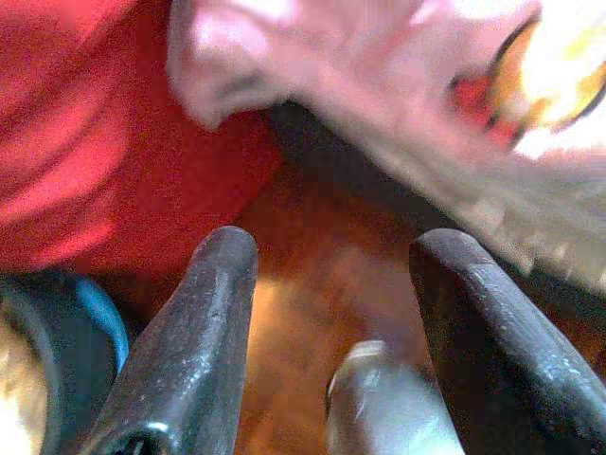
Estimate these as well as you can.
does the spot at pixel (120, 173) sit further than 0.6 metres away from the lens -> No.
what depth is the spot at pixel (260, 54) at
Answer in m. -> Around 0.26 metres.
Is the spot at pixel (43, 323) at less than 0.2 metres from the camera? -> No.
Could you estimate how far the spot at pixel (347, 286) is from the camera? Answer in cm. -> Around 60 centimetres.
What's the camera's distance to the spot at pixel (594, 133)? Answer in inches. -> Around 8 inches.
